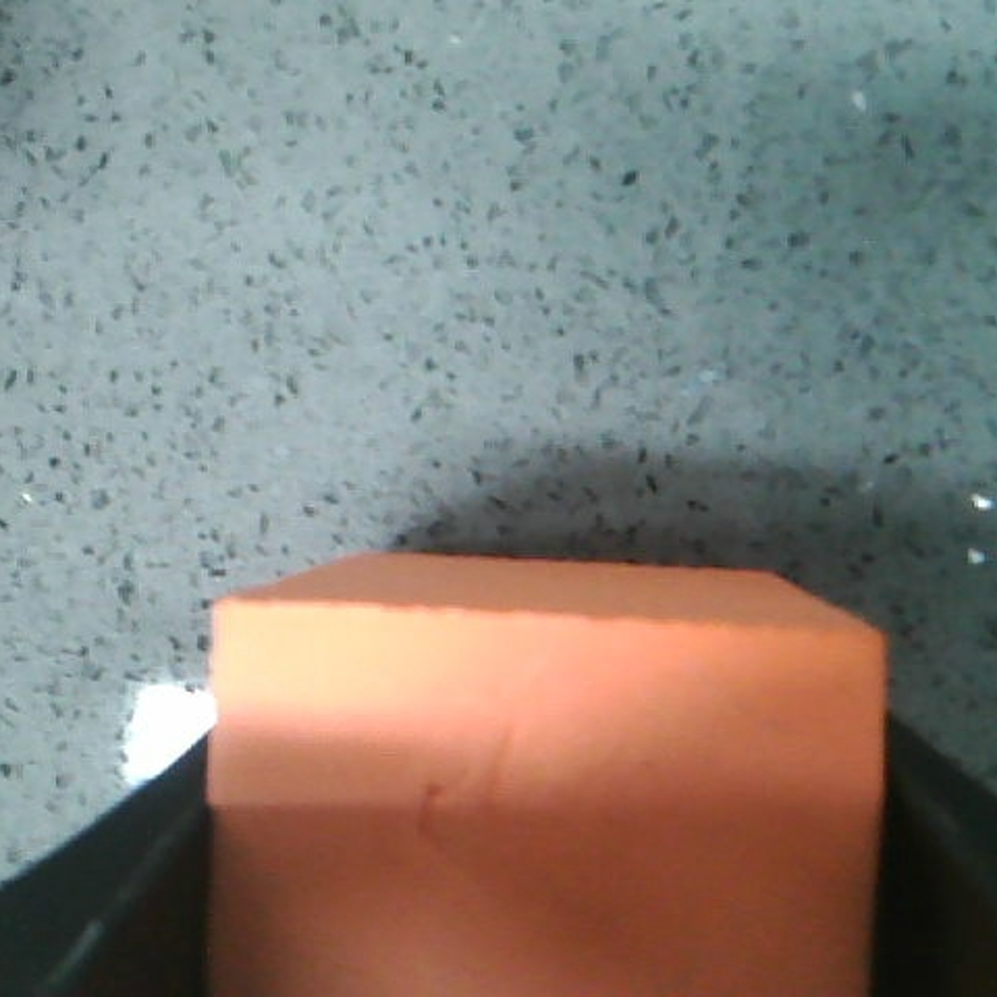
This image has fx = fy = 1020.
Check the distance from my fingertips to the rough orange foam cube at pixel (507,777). 1.3 inches
